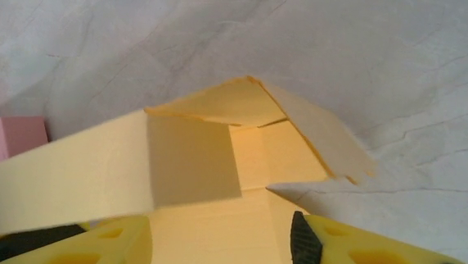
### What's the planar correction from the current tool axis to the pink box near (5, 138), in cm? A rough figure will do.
19 centimeters left, 7 centimeters down

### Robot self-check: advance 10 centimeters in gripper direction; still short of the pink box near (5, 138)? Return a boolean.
true

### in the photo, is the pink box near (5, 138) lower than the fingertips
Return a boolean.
false

